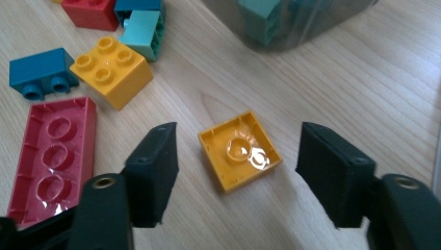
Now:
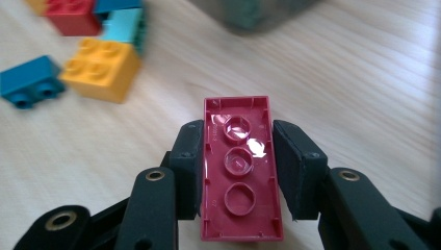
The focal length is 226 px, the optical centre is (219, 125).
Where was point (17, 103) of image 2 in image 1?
[26, 94]
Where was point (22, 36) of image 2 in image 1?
[34, 22]
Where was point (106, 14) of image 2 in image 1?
[127, 12]
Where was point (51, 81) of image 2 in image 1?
[64, 75]
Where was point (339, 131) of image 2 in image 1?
hidden
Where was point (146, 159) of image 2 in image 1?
hidden
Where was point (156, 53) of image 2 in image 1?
[172, 58]
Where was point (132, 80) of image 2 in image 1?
[146, 83]
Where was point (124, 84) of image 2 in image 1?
[138, 87]
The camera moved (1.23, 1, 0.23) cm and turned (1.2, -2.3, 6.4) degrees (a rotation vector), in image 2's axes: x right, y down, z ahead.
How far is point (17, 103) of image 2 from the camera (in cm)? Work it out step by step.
Same point in image 1: (26, 94)
Lens distortion: small
Without the rotation = (26, 94) rotated by (-1.2, 2.3, -6.4) degrees = (40, 120)
Shift in x = 40 - 17 = 23 px
Pixels from centre = 40 - 219 = -179 px
Depth = (focal length · move right - pixels from centre · move ahead) / shift = (226 · 1.23 - (-179) · 0.23) / 23 = (277.98 - (-41.17)) / 23 = 319.15 / 23 = 13.9 cm
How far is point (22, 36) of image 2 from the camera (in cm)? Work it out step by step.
Same point in image 1: (34, 22)
Lens distortion: small
Without the rotation = (34, 22) rotated by (-1.2, 2.3, -6.4) degrees = (41, 51)
Shift in x = 41 - 22 = 19 px
Pixels from centre = 41 - 219 = -178 px
Depth = (focal length · move right - pixels from centre · move ahead) / shift = (226 · 1.23 - (-178) · 0.23) / 19 = (277.98 - (-40.94)) / 19 = 318.92 / 19 = 16.8 cm
